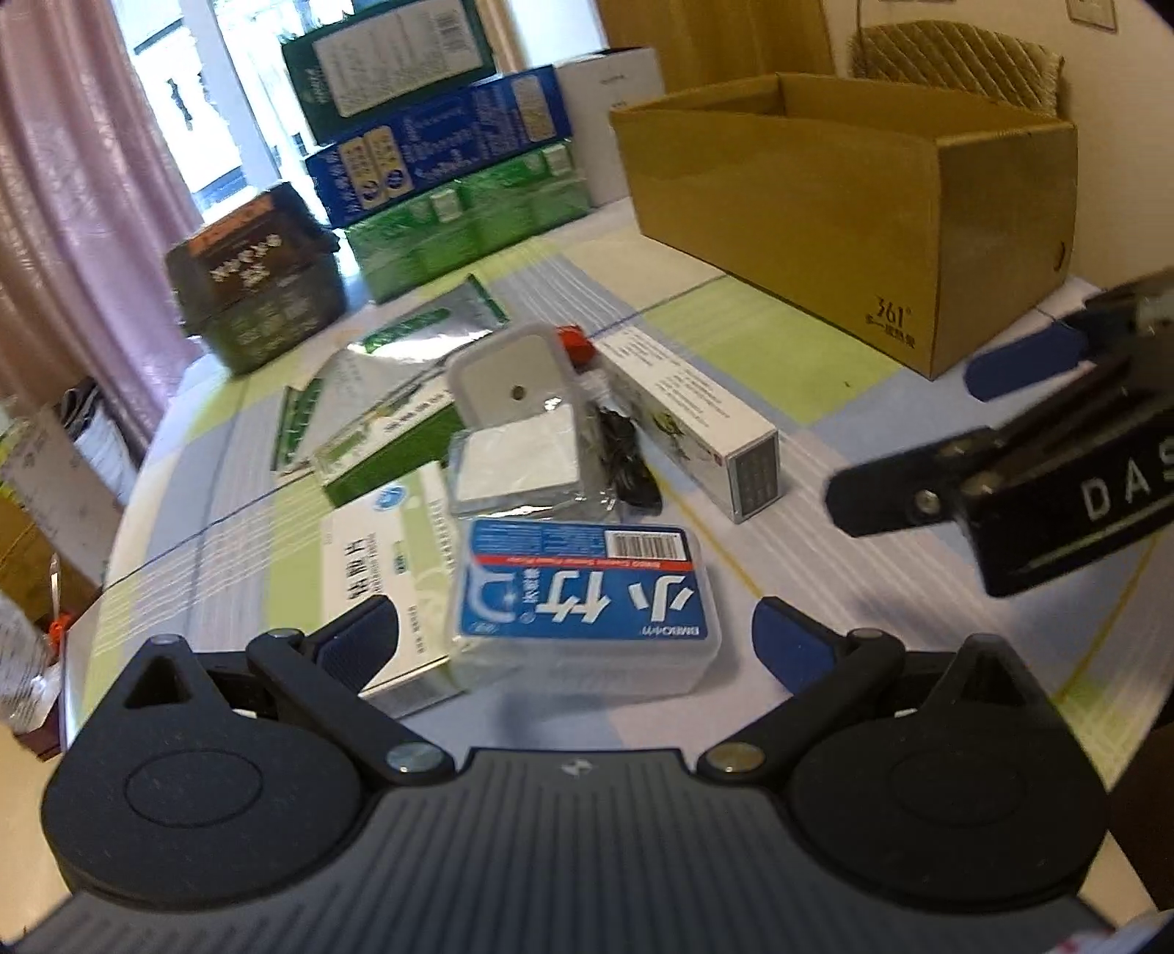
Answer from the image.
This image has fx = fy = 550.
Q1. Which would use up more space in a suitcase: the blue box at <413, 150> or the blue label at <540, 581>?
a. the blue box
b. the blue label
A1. a

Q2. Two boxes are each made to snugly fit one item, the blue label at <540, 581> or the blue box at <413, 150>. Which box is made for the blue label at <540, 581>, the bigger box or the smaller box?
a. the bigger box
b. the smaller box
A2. b

